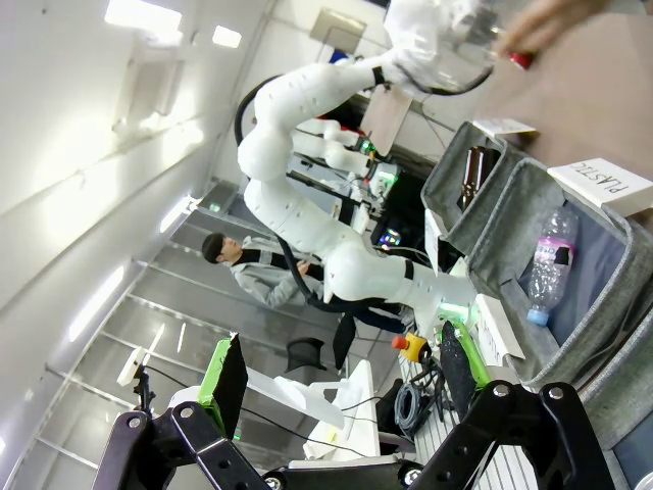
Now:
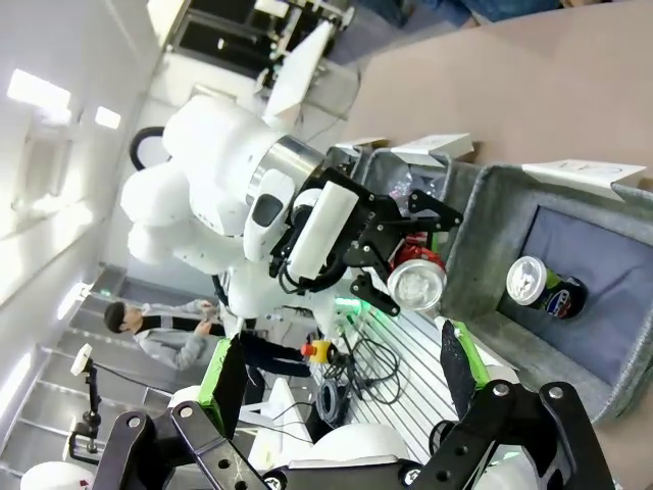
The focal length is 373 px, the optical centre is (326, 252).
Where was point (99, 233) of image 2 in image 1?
[213, 148]
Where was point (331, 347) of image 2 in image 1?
[425, 348]
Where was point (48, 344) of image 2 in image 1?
[144, 258]
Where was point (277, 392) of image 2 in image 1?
[358, 375]
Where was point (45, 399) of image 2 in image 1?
[132, 314]
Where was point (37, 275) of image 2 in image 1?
[140, 191]
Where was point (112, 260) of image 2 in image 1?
[225, 176]
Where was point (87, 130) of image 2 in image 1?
[201, 50]
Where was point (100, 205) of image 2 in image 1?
[216, 122]
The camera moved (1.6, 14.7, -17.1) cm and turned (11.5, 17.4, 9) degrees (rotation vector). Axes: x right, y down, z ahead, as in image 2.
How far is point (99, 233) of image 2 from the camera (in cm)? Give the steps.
Same point in image 1: (213, 148)
Lens distortion: too large to triangulate
Estimated depth ≈ 445.4 cm
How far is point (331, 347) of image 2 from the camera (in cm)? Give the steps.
Same point in image 1: (425, 348)
Lens distortion: small
Without the rotation = (425, 348) rotated by (-11.5, -17.4, -9) degrees = (333, 419)
Parallax in y = 419 − 347 = 72 px
Pixels from centre = 419 − 252 = 167 px
Depth = (focal length × move down − pixels from centre × move ahead) ÷ parallax = (373 × 14.7 − 167 × (-17.1)) ÷ 72 = (5483.1 − (-2855.7)) ÷ 72 = 8338.8 ÷ 72 = 115.8 cm
